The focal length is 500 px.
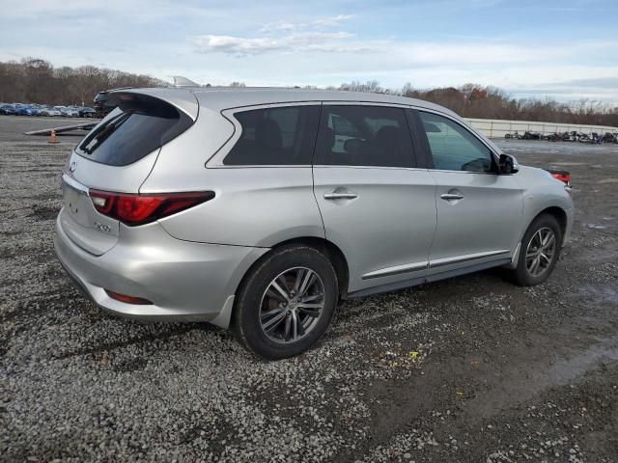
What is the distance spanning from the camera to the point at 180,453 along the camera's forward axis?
2525 mm

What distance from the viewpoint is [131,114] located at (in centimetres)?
340

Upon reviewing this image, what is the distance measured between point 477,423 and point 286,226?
163cm

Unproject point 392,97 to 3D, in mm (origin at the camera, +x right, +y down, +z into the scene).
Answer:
(699, -1120, 4199)

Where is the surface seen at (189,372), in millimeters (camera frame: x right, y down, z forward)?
(-776, 921, 3266)

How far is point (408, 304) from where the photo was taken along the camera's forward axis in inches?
180

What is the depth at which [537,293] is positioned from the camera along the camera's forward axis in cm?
505

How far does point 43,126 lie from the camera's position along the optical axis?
105ft

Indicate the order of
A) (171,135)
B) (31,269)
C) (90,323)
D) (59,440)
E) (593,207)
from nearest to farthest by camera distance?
(59,440), (171,135), (90,323), (31,269), (593,207)

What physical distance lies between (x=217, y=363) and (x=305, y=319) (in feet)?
2.21

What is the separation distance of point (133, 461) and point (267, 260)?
4.39 feet

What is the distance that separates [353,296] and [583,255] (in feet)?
14.1

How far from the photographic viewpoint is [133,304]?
2.98 m

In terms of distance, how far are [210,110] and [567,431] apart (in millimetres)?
2836

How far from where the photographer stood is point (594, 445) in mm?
2750

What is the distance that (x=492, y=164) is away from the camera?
4.57 m

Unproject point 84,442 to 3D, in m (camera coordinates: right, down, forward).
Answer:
(-1.14, 1.07, 2.55)

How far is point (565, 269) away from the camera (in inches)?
232

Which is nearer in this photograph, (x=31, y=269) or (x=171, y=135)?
(x=171, y=135)

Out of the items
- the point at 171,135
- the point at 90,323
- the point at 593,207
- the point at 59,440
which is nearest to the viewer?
the point at 59,440

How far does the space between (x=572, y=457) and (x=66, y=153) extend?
16.6 meters

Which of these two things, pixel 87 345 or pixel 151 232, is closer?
pixel 151 232

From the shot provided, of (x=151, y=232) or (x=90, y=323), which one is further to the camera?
(x=90, y=323)
